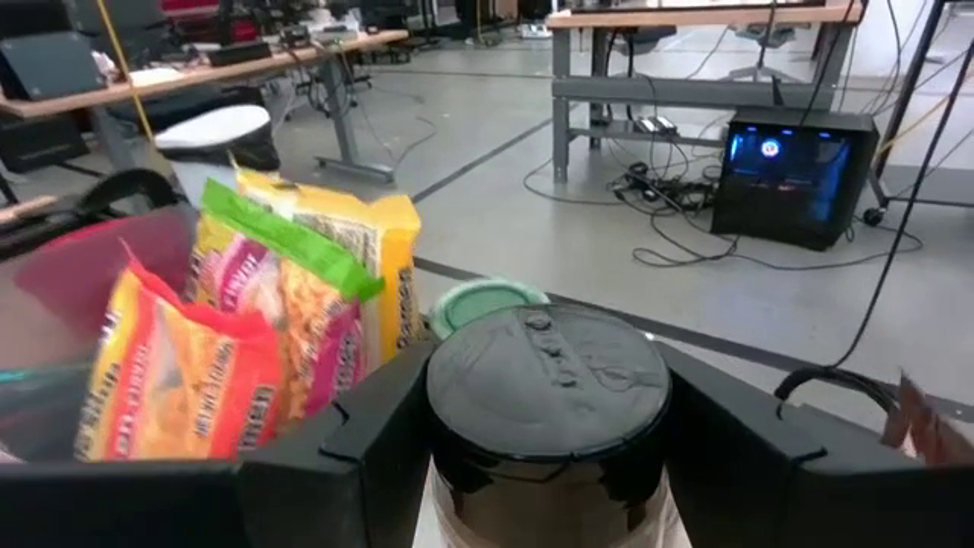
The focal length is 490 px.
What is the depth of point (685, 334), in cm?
160.1
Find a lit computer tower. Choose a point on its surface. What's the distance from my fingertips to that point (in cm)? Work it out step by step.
Where the fingertips would meet: pixel (537, 362), depth ≈ 10.9 cm
Lit computer tower: pixel (792, 174), depth ≈ 188.2 cm
Forward = object depth − fingertip depth = 188.2 − 10.9 = 177.3 cm
Right of the fingertips ≈ 115.4 cm
Down from the fingertips ≈ -42.0 cm
Total distance = √(forward² + right² + down²) = √(177.3² + 115.4² + (-42.0)²) = 215.7 cm
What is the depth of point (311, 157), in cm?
339.6
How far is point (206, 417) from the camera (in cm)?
16.1
